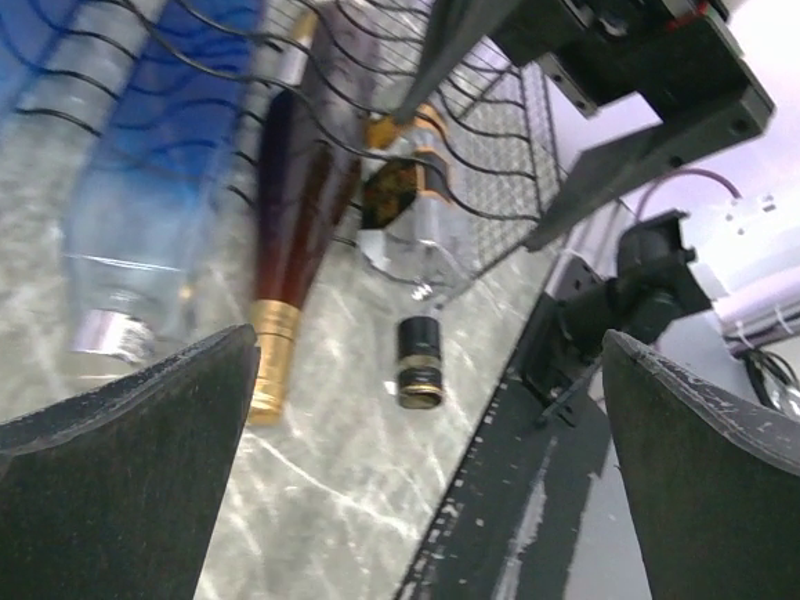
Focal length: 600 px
**Which one's nearer to the gripper jaws — the amber bottle at x=312, y=129 or the gold cap at x=275, y=315? Use a full sentence.**
Between the amber bottle at x=312, y=129 and the gold cap at x=275, y=315, my fingertips are closest to the gold cap.

